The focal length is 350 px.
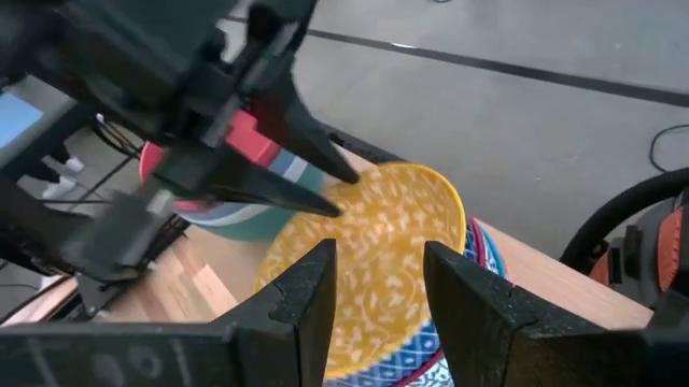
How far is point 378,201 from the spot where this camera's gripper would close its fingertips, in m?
0.107

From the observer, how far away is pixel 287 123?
0.197 m

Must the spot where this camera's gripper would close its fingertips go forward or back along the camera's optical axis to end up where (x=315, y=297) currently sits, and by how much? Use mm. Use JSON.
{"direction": "back", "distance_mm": 36}

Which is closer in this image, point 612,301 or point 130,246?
point 130,246

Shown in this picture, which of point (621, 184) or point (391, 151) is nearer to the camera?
point (621, 184)

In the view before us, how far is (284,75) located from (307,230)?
0.303 feet

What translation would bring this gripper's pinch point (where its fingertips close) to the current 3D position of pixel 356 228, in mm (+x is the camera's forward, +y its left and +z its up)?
(109, 6, -2)

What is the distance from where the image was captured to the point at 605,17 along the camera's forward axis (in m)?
1.800

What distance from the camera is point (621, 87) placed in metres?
1.515

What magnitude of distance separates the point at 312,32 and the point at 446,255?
9.882ft

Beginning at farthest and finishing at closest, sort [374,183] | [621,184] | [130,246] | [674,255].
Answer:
[621,184]
[674,255]
[374,183]
[130,246]

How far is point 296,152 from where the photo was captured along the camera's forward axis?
0.217 metres

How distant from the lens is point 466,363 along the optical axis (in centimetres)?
7.6

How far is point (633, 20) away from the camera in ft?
5.648

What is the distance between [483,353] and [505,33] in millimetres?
2327

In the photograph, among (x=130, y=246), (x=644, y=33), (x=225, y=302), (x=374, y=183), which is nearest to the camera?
(x=130, y=246)

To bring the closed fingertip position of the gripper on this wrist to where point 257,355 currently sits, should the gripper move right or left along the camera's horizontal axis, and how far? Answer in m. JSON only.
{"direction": "left", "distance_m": 0.022}

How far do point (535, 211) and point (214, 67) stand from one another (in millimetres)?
1376

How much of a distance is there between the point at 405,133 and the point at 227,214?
157.5cm

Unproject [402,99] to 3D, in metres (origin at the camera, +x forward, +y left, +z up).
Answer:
(1.946, -0.295, 0.542)

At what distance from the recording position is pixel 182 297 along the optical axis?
553 millimetres

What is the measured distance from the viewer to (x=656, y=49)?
5.131 ft

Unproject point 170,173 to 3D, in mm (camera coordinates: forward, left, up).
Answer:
(162, 83, 11)

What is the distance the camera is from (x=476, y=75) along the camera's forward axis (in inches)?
73.29

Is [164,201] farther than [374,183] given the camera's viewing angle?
No

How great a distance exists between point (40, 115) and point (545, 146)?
66.24 inches

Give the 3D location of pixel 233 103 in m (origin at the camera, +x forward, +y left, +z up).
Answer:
(0.183, 0.061, 0.049)
